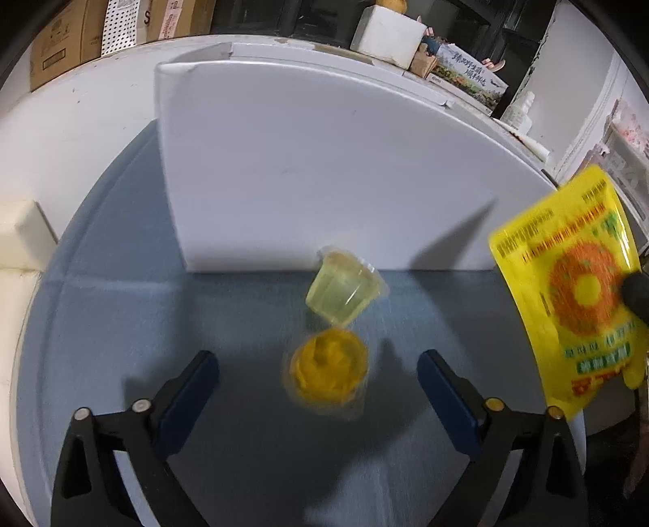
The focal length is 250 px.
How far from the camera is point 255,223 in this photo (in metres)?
0.117

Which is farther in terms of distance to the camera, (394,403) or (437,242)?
(437,242)

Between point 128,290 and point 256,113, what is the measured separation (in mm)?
125

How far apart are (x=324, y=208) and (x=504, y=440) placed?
0.396 ft

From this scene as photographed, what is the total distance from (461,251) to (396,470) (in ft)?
0.537

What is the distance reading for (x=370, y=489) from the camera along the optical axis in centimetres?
9.5

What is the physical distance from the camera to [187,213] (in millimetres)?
102

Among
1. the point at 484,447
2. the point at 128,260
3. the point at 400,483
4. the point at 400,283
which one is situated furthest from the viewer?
the point at 400,283

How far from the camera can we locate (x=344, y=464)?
0.101m

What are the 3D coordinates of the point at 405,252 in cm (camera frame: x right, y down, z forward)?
(5.9, -1.9, 16.4)

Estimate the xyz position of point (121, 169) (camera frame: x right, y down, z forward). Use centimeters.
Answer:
(-20.5, -11.5, 17.7)

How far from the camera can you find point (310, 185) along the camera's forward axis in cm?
10.4

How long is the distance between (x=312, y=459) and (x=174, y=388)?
7.4cm

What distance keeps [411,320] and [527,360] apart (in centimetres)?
14.9

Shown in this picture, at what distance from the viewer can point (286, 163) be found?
0.301 ft

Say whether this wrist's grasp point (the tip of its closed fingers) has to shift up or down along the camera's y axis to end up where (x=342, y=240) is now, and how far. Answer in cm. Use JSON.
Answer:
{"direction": "up", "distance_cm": 5.8}

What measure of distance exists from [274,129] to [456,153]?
0.277 feet

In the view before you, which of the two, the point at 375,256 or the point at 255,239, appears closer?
the point at 255,239

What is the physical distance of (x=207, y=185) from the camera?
9.2 centimetres

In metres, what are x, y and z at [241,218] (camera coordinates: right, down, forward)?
(-0.037, -0.030, 0.113)

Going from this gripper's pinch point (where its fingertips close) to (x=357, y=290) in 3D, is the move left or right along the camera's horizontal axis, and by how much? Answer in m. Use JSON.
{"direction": "right", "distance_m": 0.021}

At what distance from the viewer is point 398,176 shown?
10.6cm

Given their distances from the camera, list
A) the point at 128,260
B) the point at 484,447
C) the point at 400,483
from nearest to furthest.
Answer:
the point at 484,447 < the point at 400,483 < the point at 128,260

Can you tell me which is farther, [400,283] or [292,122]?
[400,283]

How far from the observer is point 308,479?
0.093 meters

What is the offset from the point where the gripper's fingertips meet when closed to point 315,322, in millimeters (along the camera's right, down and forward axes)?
(-2, -10, 13)

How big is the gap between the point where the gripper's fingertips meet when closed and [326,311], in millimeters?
19
